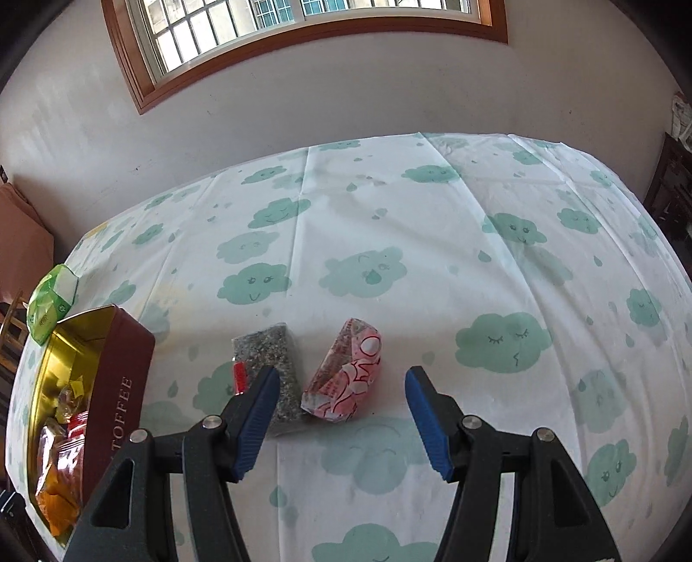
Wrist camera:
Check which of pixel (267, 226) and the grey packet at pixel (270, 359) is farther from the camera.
Pixel (267, 226) lies farther out.
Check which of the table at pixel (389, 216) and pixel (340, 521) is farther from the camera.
The table at pixel (389, 216) lies farther out.
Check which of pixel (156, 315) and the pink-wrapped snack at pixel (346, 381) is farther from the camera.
Pixel (156, 315) lies farther out.
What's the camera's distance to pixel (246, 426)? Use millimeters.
69 millimeters.
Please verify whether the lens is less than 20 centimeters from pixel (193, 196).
no
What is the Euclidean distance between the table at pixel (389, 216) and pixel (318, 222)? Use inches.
Around 2.6 inches.
